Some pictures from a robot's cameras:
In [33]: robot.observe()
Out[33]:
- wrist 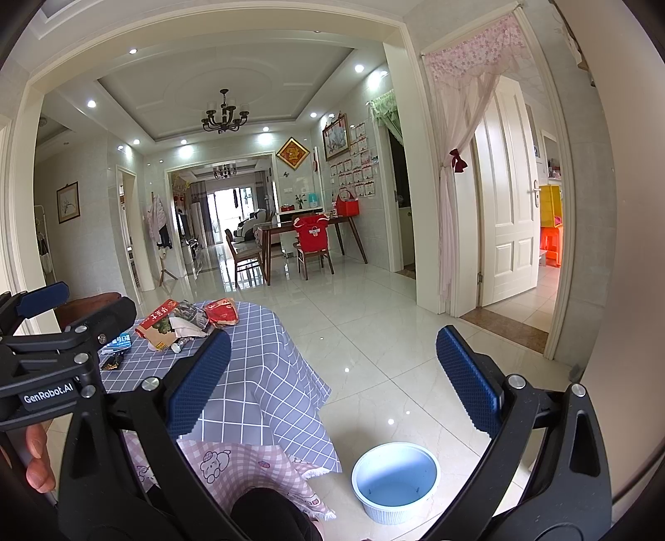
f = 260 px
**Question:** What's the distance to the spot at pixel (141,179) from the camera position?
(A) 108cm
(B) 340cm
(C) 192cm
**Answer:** B

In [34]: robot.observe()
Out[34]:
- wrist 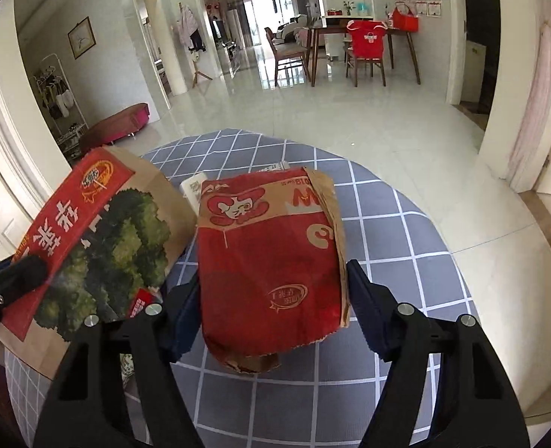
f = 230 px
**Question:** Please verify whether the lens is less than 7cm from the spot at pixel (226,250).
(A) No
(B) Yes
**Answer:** A

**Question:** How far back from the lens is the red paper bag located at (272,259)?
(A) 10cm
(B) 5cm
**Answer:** A

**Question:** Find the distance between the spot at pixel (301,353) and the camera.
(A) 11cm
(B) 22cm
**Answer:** A

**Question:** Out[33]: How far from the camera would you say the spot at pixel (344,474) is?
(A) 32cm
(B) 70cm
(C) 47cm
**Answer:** B

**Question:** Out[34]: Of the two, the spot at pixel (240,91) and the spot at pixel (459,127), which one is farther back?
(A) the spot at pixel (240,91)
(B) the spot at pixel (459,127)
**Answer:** A

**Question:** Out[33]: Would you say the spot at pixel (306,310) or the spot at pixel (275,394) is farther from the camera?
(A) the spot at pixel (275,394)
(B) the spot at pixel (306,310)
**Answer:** B

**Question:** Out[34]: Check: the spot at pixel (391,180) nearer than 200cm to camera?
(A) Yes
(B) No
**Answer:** A

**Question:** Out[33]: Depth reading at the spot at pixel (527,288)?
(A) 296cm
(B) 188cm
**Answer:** B

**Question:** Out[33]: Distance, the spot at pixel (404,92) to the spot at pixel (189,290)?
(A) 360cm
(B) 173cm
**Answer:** A

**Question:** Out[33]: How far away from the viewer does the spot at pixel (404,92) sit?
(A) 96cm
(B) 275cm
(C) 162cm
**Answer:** C

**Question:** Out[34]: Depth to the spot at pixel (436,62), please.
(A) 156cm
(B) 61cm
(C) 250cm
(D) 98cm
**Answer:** A

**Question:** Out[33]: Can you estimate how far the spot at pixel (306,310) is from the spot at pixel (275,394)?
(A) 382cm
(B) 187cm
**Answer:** B

